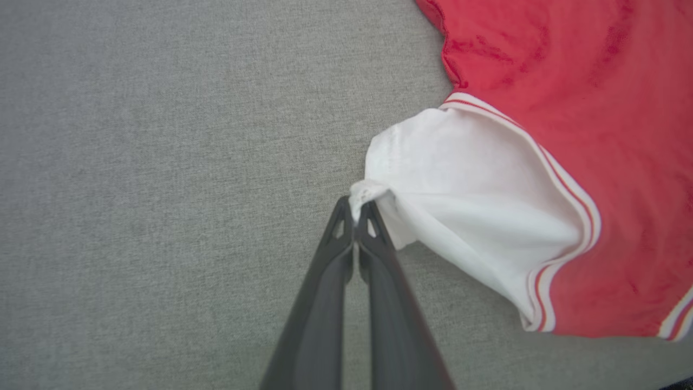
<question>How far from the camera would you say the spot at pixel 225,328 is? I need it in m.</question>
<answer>That's 0.126 metres.</answer>
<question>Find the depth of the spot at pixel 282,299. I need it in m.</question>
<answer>Roughly 0.130 metres.</answer>
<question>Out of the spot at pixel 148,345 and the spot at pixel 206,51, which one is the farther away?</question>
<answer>The more distant is the spot at pixel 206,51.</answer>
